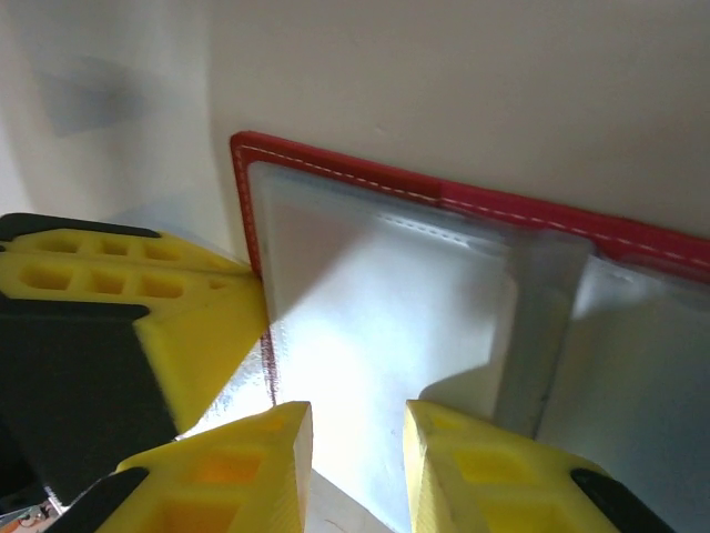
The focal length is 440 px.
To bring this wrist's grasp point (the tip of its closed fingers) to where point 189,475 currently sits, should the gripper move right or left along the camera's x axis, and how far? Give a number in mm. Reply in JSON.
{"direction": "left", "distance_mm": 26}

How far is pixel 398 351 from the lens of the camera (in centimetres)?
9.0

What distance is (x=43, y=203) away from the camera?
248mm

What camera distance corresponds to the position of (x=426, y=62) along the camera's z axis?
2.71 inches

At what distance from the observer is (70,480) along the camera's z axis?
0.101 meters

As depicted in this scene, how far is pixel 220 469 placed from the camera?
0.072 m

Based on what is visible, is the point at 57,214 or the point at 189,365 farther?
the point at 57,214

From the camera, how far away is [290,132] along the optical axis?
95mm

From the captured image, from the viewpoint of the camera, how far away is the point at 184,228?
0.480 feet

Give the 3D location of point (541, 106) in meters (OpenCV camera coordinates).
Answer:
(0.027, -0.023, 0.061)

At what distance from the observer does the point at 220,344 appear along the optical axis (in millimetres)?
109

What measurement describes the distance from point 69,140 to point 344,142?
0.153m

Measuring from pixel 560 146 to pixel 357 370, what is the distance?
65mm

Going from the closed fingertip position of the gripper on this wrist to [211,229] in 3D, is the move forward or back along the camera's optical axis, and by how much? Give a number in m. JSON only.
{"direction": "forward", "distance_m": 0.042}

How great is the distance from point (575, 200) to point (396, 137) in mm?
32

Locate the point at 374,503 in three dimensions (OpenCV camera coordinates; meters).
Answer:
(0.006, 0.069, 0.126)

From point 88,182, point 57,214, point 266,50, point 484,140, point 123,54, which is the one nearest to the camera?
point 484,140

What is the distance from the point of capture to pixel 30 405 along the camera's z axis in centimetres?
9.0

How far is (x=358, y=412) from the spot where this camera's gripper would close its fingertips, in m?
0.016

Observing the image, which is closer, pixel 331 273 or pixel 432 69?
pixel 432 69

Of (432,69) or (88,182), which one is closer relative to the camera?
(432,69)

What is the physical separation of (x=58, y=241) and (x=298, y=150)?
0.231 ft

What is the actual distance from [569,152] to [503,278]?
0.020m

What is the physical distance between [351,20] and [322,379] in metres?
0.082

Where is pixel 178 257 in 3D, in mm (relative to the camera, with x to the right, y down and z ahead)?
(-49, -3, 123)

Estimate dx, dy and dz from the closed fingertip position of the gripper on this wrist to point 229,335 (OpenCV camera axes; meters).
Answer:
(-0.033, -0.016, 0.018)

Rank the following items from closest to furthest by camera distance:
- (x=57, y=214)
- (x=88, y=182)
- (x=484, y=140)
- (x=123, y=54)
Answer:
(x=484, y=140), (x=123, y=54), (x=88, y=182), (x=57, y=214)
